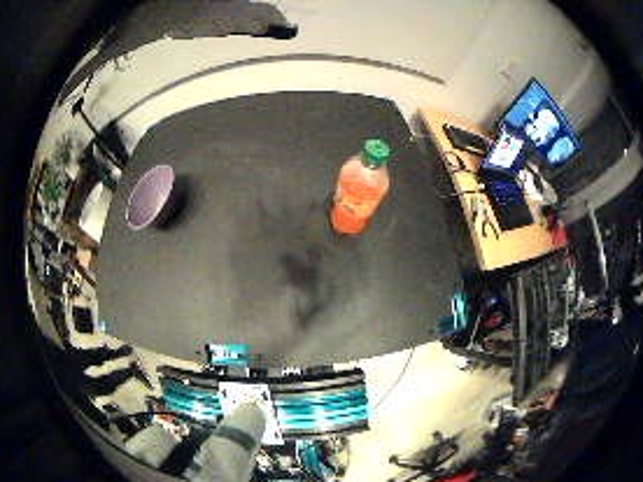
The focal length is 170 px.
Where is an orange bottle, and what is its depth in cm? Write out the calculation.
Position in the image: (364, 182)
Endpoints: (339, 182), (385, 191)
Size in the image = sqrt((385 - 339)^2 + (191 - 182)^2) = 47 px
Physical size: about 6.5 cm
Depth = focal length * physical size / size in the image = 170 * 6.5 / 47 = 23.5 cm
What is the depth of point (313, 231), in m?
0.390
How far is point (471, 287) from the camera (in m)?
0.974
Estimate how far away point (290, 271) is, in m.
0.349
